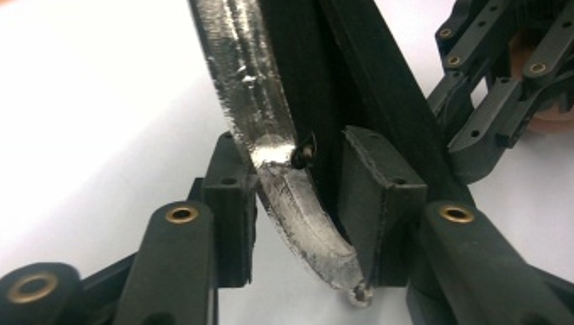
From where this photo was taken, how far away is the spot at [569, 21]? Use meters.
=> 0.157 meters
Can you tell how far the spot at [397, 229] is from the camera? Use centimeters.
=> 8.3 centimeters
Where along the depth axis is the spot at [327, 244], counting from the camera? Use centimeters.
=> 9.7 centimeters
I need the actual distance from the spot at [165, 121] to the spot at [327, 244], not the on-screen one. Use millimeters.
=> 163 millimeters
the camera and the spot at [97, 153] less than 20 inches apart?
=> Yes
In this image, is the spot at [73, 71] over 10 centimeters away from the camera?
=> Yes
